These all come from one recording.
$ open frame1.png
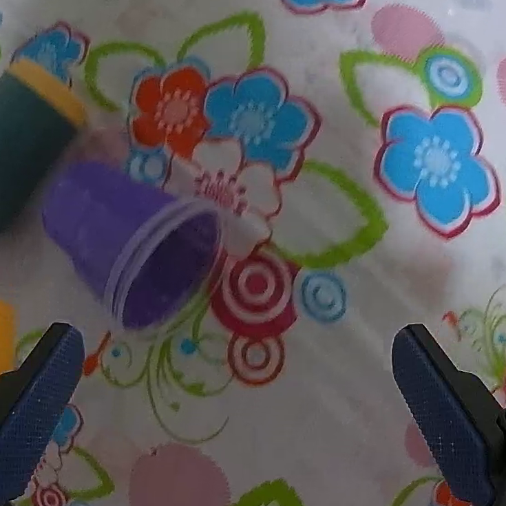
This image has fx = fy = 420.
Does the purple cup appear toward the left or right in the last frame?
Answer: left
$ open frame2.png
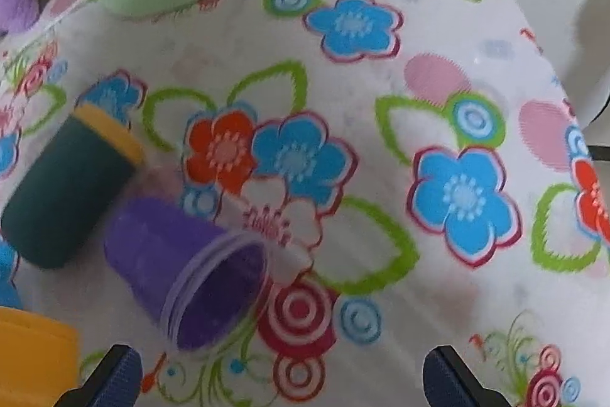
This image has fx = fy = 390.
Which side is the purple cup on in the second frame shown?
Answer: left
